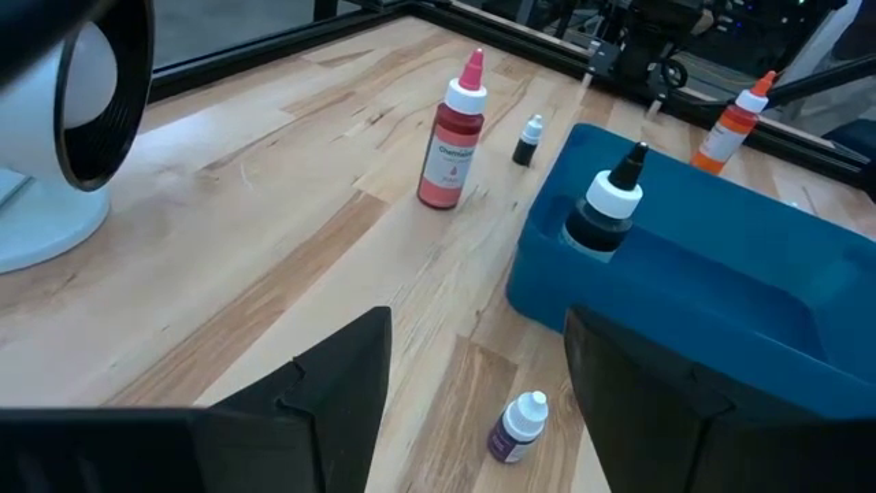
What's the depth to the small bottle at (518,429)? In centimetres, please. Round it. 20 centimetres
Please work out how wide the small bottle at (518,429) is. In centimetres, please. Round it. 2 centimetres
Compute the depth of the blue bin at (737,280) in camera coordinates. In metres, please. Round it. 0.38 metres
